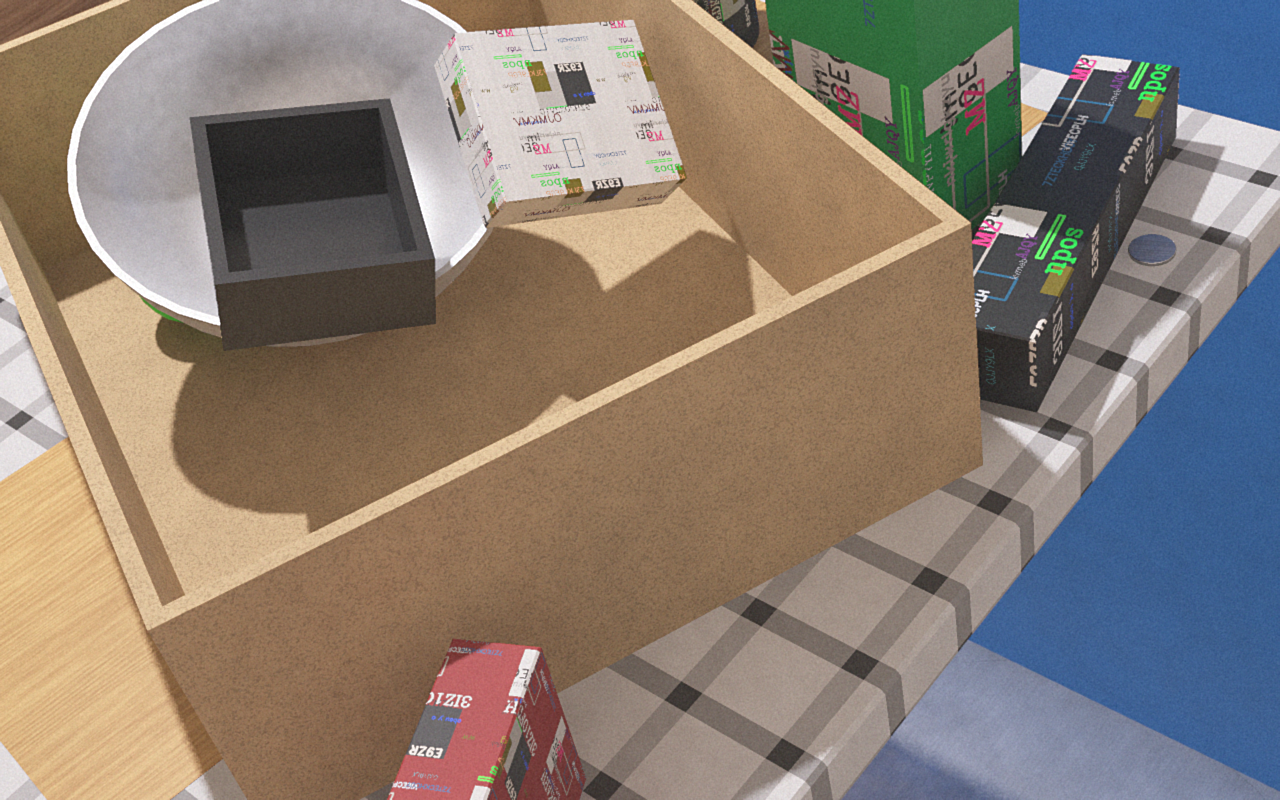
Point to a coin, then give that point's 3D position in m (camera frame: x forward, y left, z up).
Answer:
[1152,250], at (0.733, -0.221, 0.064)

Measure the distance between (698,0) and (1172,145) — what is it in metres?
0.241

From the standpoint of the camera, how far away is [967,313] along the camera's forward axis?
0.608 meters

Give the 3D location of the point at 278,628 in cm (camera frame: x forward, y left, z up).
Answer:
(53.6, 11.4, -7.2)

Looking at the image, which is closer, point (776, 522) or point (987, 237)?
point (776, 522)

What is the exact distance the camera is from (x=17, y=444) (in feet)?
2.539

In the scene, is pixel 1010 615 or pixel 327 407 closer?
pixel 327 407

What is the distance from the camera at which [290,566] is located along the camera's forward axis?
1.717ft

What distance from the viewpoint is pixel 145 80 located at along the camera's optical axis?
76.2 centimetres

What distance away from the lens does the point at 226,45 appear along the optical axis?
78.1cm

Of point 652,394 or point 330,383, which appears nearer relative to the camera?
point 652,394

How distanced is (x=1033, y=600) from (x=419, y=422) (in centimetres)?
98.1

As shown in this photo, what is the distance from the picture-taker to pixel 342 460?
72.4cm

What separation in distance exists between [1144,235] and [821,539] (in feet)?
0.720

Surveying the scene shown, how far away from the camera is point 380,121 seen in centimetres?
71.4

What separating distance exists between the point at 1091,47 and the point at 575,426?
0.712 m

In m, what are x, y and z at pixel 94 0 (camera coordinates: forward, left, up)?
(1.055, 0.338, 0.248)

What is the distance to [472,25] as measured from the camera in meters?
0.903
